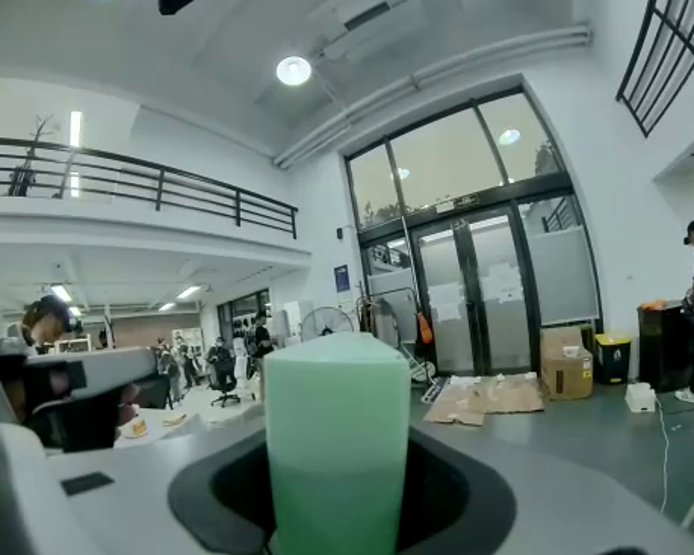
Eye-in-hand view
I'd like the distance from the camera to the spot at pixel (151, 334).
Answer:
The distance from the camera to the spot at pixel (151, 334) is 566.7 cm.
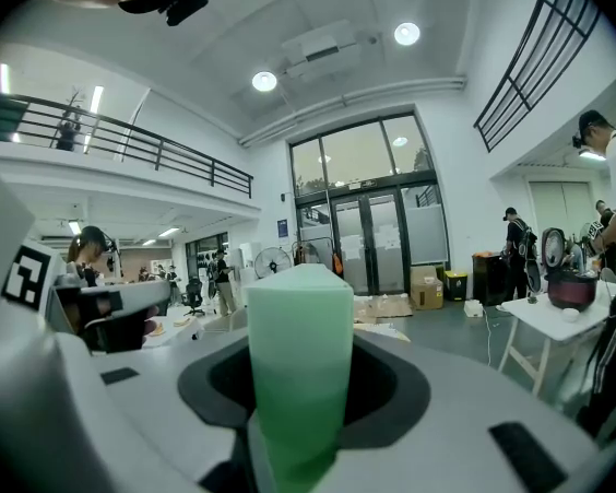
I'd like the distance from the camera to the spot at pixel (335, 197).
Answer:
The distance from the camera to the spot at pixel (335, 197) is 368.9 cm.
